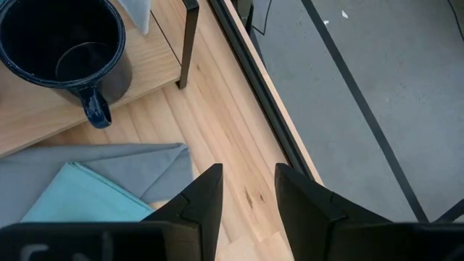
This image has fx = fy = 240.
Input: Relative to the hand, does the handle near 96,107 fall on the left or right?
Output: Left.
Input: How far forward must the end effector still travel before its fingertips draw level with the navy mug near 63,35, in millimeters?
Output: 187mm.
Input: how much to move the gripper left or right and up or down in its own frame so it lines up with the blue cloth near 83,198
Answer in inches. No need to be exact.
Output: 8in left and 5in down.
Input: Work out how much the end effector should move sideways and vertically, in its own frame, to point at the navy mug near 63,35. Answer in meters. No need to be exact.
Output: 0.20m left and 0.07m up.
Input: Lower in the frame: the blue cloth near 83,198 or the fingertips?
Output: The blue cloth near 83,198.
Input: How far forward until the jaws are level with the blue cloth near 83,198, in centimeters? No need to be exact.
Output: 14cm.
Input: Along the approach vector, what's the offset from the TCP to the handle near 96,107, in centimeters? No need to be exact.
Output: 12cm.
